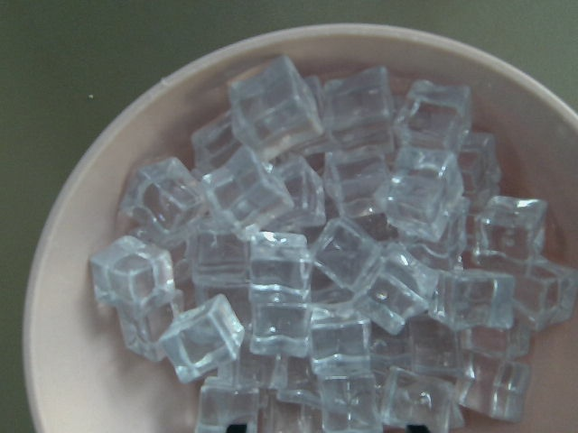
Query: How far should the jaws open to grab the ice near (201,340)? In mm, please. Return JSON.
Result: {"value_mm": 29}
